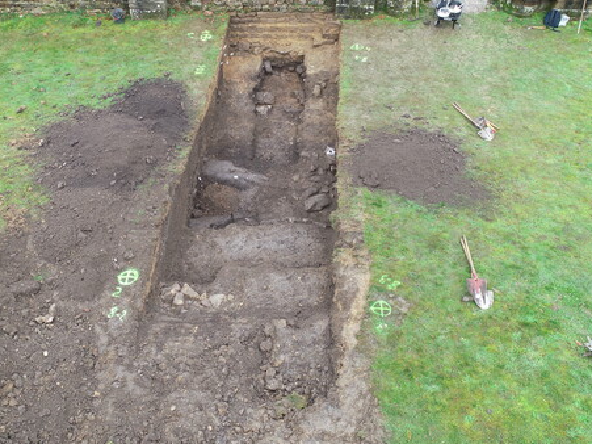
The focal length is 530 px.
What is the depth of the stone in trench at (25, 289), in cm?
633.2
